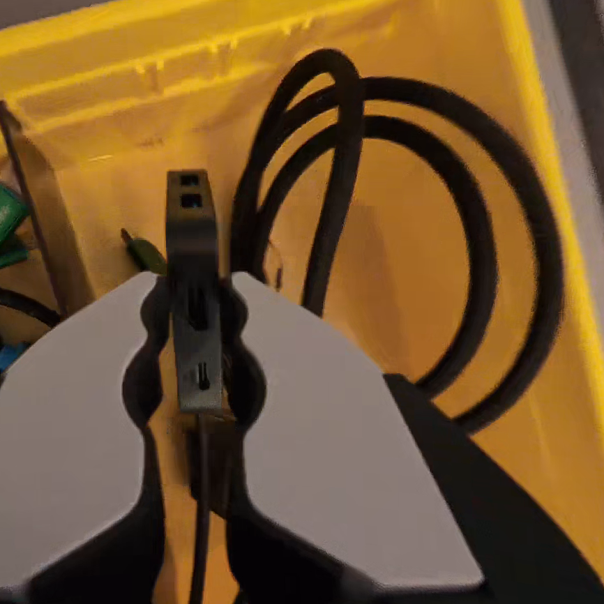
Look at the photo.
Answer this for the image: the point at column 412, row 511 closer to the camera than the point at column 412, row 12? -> Yes.
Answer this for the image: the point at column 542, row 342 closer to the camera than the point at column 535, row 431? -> Yes.
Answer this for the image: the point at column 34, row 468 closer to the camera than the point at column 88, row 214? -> Yes.
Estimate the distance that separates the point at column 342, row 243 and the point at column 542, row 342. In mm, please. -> About 108 mm.
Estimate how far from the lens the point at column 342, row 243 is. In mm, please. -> About 259 mm.
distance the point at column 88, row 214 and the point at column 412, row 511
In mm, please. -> About 198 mm.
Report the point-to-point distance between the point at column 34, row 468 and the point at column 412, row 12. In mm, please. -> About 183 mm.
